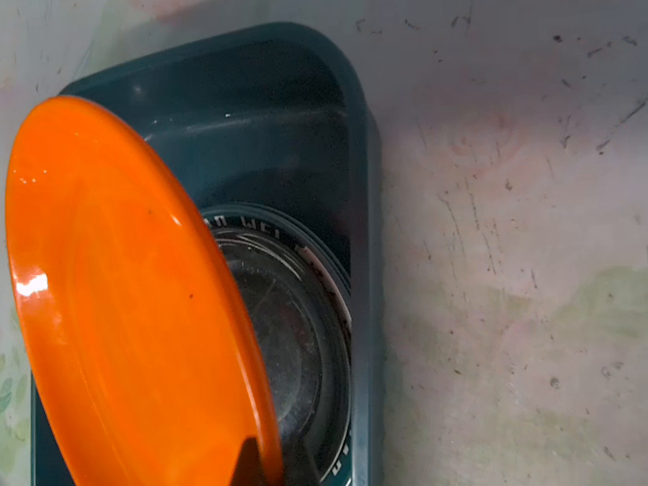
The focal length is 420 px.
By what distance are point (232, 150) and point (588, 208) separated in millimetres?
201

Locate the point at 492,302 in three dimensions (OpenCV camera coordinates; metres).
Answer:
(0.081, 0.027, 0.224)

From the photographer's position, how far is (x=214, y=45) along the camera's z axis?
0.668 ft

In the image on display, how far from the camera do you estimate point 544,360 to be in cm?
21.6

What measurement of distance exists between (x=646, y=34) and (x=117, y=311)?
0.784 feet

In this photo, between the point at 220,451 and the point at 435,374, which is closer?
the point at 220,451

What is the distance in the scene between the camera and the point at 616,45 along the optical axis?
199 millimetres

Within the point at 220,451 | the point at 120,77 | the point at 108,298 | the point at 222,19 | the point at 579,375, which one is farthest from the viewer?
the point at 222,19

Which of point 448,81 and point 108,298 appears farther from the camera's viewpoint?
point 448,81

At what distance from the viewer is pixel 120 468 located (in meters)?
0.153

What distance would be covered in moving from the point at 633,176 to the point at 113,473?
241 mm

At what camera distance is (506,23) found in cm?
21.6

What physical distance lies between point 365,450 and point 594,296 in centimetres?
12.1

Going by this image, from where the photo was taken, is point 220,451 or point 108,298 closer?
point 220,451

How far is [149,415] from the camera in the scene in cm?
14.2

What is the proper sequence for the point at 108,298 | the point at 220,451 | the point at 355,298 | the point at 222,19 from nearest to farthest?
the point at 220,451, the point at 108,298, the point at 355,298, the point at 222,19

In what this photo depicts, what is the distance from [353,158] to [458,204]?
80 mm

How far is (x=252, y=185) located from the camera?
277mm

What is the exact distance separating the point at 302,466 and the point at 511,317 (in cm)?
16.5

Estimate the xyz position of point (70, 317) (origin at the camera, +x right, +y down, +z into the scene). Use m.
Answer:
(-0.098, 0.027, 0.153)

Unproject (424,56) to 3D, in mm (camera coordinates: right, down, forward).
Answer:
(53, -95, 233)

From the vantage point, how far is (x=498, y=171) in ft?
0.723

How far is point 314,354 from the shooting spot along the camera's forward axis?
228 mm
